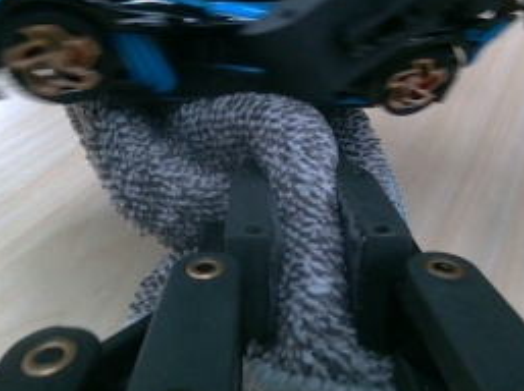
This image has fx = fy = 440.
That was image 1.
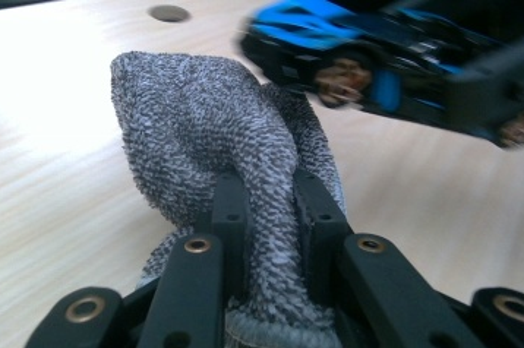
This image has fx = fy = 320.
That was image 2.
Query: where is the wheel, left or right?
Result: right
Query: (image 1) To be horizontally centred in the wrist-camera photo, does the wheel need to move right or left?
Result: right
